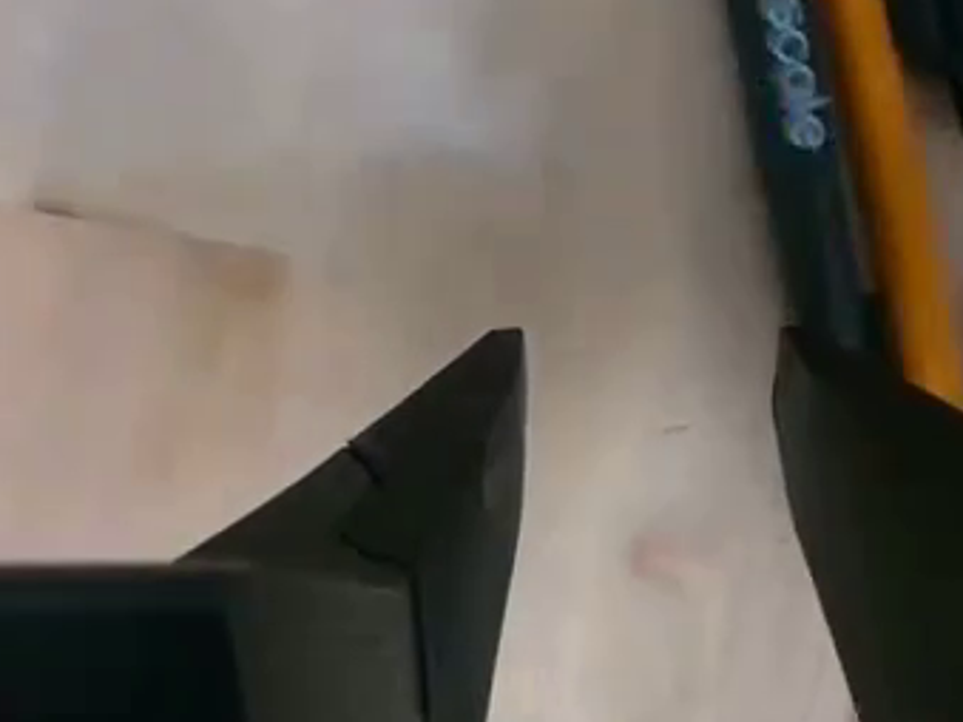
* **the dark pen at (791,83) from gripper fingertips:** 4 cm
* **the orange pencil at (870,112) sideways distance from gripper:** 3 cm to the right
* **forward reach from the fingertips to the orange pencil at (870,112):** 2 cm
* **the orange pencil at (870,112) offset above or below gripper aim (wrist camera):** 3 cm up
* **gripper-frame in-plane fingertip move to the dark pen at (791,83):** 2 cm to the right, then 3 cm up
